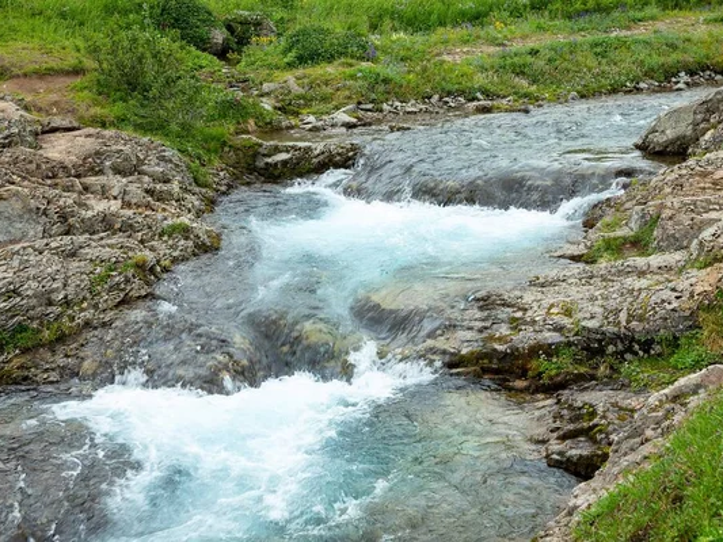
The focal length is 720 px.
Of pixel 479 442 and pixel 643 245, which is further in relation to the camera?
pixel 643 245

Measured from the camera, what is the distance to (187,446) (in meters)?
9.49

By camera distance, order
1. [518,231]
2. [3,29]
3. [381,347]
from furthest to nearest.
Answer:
1. [3,29]
2. [518,231]
3. [381,347]

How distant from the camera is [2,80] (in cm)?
2332

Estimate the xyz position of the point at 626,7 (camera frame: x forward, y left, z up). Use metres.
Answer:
(40.45, -14.85, 14.81)

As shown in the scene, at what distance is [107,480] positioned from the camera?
8.81 m

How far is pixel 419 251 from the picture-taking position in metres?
15.2

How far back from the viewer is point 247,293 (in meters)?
13.9

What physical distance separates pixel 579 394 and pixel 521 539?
2.71 meters

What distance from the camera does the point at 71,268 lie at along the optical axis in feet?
43.8

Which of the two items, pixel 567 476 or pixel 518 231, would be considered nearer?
pixel 567 476

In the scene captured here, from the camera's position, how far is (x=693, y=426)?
5.95 meters

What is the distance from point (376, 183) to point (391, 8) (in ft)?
78.5

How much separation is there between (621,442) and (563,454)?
3.40ft

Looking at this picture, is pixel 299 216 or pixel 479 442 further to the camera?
pixel 299 216

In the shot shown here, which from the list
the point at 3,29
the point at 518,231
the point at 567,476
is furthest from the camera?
the point at 3,29

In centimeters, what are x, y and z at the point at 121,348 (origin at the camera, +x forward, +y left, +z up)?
(1204, 403, -131)

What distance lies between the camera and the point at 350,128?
2594cm

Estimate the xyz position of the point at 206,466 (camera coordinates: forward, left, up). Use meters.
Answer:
(9.07, 1.95, -2.47)

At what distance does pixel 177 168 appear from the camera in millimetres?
18883

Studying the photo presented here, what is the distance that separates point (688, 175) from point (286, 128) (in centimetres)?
1510

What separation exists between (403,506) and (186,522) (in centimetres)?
246

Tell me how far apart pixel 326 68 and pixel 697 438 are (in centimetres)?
2798
